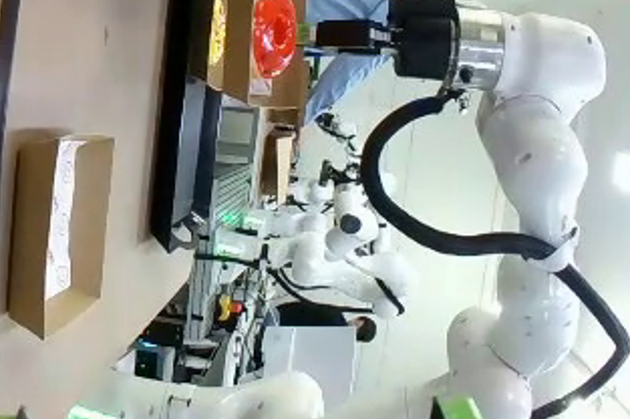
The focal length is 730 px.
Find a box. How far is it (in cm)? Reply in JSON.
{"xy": [73, 222], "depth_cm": 60.9}
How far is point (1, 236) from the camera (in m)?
0.481
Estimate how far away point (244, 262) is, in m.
2.895
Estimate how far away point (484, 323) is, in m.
0.801
